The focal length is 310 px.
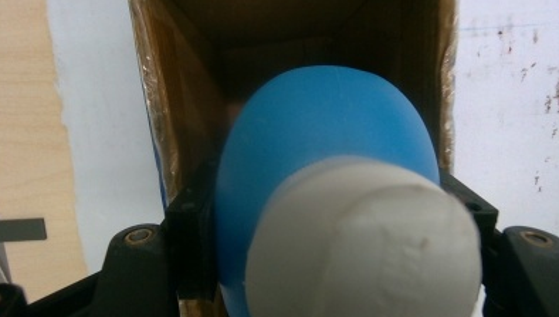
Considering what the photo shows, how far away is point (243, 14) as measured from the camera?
0.508ft

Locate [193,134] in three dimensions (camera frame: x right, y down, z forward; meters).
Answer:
(-0.033, -0.009, 0.119)

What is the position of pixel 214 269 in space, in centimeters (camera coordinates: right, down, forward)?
(-1.7, 2.9, 8.0)

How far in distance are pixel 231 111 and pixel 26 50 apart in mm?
185

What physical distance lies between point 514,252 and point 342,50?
18.1cm

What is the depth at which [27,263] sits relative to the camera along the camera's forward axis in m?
0.295

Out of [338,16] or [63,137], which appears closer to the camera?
[338,16]

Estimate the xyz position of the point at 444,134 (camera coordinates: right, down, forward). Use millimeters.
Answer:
(55, -8, 101)

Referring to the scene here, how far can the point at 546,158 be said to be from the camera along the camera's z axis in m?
0.275

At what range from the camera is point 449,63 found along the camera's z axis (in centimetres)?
9.9

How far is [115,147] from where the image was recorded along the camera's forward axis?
27.0cm

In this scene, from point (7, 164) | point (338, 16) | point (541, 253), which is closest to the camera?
point (541, 253)

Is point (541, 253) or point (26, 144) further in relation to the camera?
point (26, 144)

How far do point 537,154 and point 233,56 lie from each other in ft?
0.934

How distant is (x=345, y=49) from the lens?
0.683ft

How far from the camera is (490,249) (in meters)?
0.072

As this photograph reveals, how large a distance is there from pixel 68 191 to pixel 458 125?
1.170 feet

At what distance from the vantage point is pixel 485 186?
277mm

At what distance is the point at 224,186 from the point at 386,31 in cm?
10.7

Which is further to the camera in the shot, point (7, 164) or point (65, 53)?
point (7, 164)

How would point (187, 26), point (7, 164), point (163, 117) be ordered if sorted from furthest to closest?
point (7, 164)
point (187, 26)
point (163, 117)

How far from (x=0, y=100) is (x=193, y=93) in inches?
9.71

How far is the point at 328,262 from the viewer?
0.168 ft
